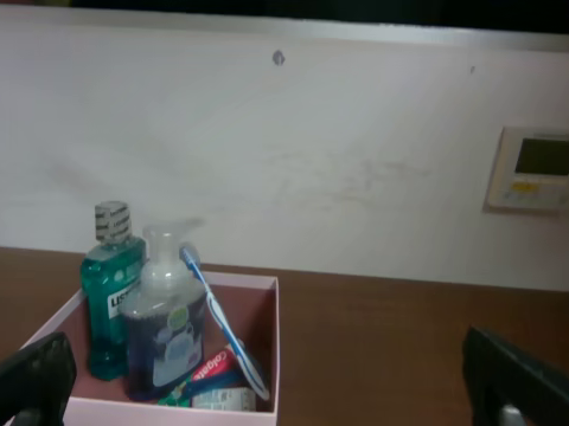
Relative to the jaws, the side-to-side position of the teal bottle is 13.3 cm left.
The blue-and-white toothbrush lies to the gripper's left.
In the gripper's forward direction, the gap from the tips to the blue-and-white toothbrush measures 19.7 cm.
In the end effector frame, the vertical misalignment between the approach axis and the blue-and-white toothbrush is 21.0 cm down.
Looking down the gripper's axis, the fingertips are behind the teal bottle by 22.5 cm.
